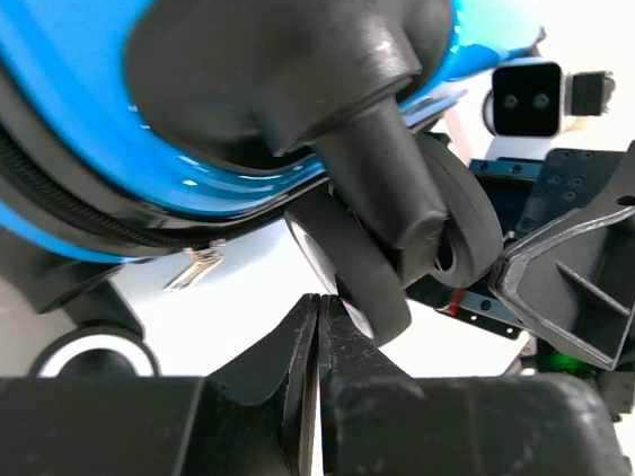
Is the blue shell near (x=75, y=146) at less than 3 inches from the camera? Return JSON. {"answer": false}
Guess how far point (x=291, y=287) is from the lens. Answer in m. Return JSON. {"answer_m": 0.36}
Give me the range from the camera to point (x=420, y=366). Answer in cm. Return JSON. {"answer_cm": 47}
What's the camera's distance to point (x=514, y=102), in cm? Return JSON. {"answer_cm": 26}
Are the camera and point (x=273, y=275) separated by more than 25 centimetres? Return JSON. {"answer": true}
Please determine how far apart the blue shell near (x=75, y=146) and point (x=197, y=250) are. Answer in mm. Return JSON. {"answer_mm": 58}
